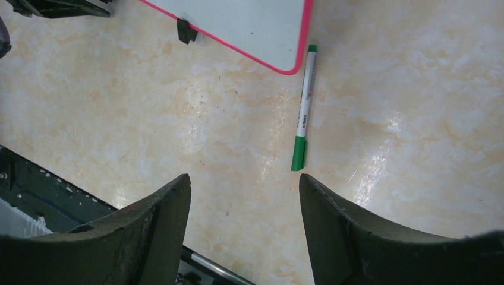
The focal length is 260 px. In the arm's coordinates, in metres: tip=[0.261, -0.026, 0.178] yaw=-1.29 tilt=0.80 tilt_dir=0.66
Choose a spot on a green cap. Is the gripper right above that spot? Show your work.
Green cap: pixel (299, 142)
Where the gripper would land: (296, 144)
Error right in the picture ≈ 0.003 m
Error up in the picture ≈ 0.003 m
Picture right, in the arm's axes = (cos(yaw), sin(yaw)) = (cos(-1.29), sin(-1.29)) = (0.277, -0.961)
Picture up, in the arm's axes = (-sin(yaw), cos(yaw)) = (0.961, 0.277)
Move = error right × picture right + error up × picture up = 0.003 × (0.277, -0.961) + 0.003 × (0.961, 0.277) = (0.004, -0.002) m
New position = tip + move = (0.261, -0.026) + (0.004, -0.002) = (0.265, -0.028) m
Distance to move = √(0.004² + (-0.002)²) = 0.004 m
Lined up (within 0.02 m)? 0.004 < 0.02, so yes
